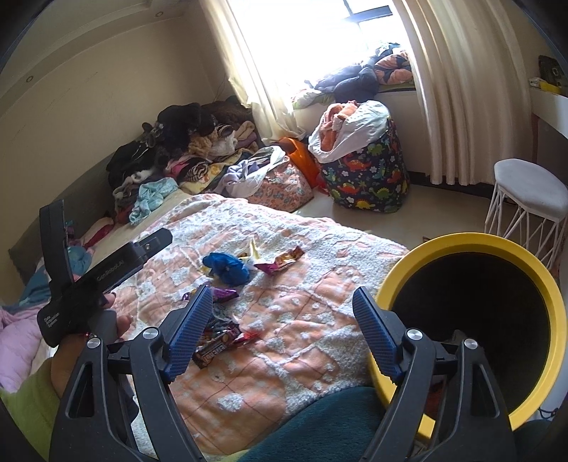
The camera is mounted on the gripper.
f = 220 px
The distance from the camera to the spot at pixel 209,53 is 180.9 cm.
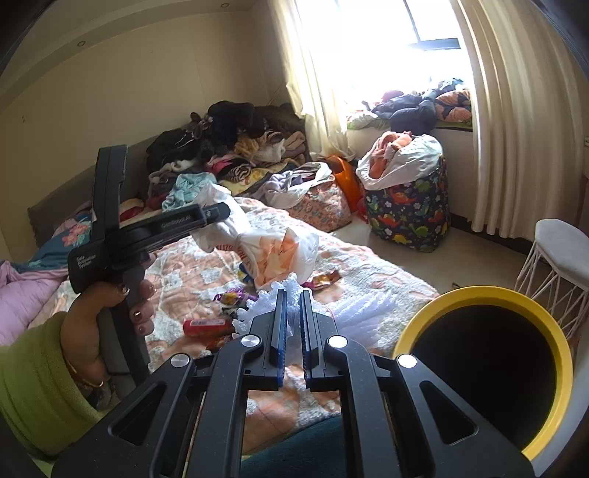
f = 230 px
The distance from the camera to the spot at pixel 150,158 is 154.9 cm.
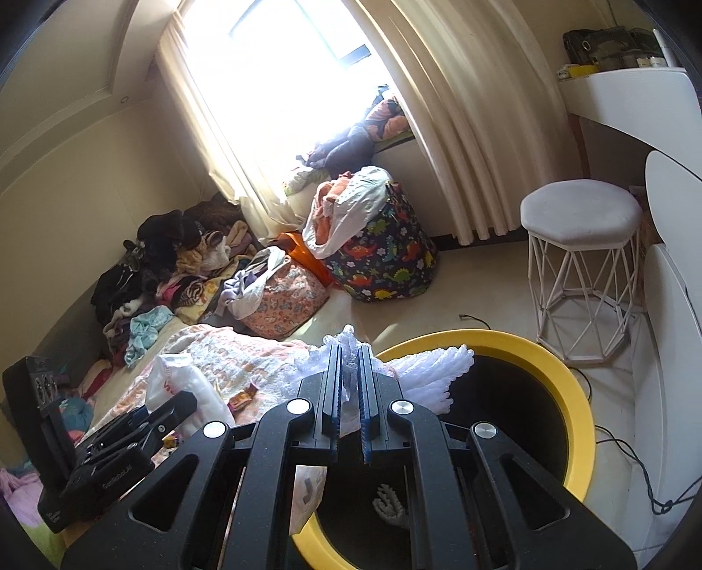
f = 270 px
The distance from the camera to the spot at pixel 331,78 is 169.3 cm.
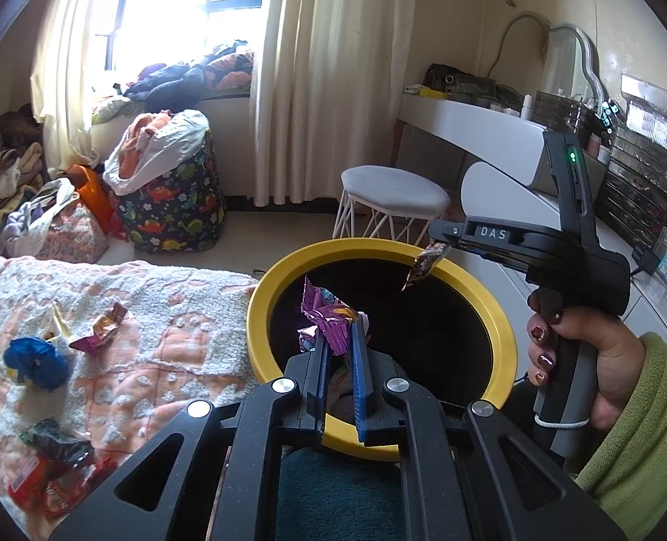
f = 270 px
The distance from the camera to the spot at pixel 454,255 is 78.3 cm.
